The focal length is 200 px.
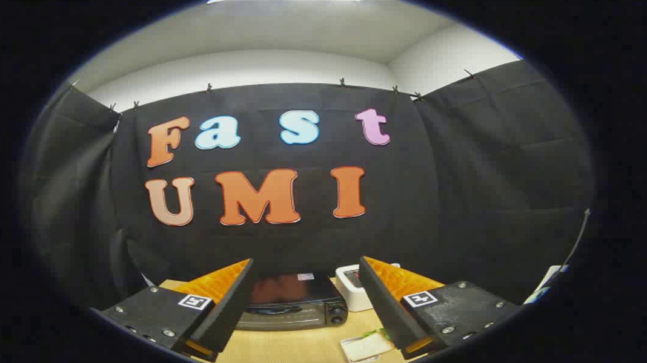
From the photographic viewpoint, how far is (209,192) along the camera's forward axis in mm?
709

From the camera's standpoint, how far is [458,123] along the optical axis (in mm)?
825

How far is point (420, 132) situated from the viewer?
962 millimetres

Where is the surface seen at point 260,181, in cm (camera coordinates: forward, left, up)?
(75.7, 24.7, 0.3)

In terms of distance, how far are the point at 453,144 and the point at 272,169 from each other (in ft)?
2.940

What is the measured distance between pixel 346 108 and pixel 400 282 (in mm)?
920

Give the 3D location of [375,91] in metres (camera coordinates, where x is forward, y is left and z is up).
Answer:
(0.947, -0.287, 0.563)

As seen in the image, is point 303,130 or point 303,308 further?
point 303,130

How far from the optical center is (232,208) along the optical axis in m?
0.721

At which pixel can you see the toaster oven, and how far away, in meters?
(291, 310), 0.372 meters

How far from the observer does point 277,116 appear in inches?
31.70

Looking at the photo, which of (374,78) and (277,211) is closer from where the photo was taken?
(277,211)

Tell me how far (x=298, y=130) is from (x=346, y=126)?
0.724 feet

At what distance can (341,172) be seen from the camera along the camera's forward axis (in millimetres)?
833

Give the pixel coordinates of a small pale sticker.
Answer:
(306, 276)

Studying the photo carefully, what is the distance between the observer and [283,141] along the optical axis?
0.795 metres

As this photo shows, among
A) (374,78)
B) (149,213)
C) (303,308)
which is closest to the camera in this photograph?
(303,308)

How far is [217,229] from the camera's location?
701 mm

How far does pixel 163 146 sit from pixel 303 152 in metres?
0.660
